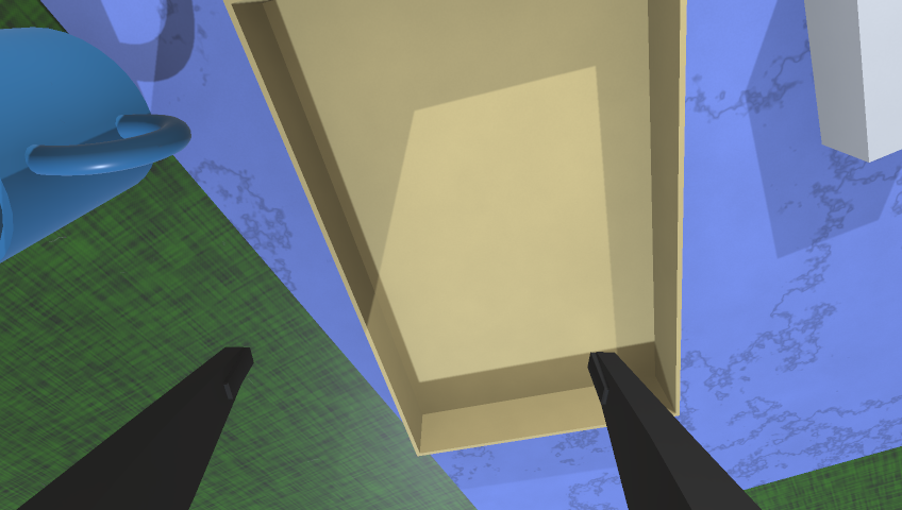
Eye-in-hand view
From the fingertips, the distance to the mug comes to 159 millimetres.
The Euclidean distance from the gripper fingertips to the tray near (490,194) is 112 millimetres.
Lining up the fingers on pixel (395,46) means moving them 16 millimetres to the left and 77 millimetres up.
The forward distance from the fingertips along the tool axis to the block is 87 millimetres.
The forward distance from the fingertips along the tool axis to pixel (862,85) is 85 millimetres.
The alignment correction needed for the block in the end effector's frame is 166 millimetres to the right and 68 millimetres up.
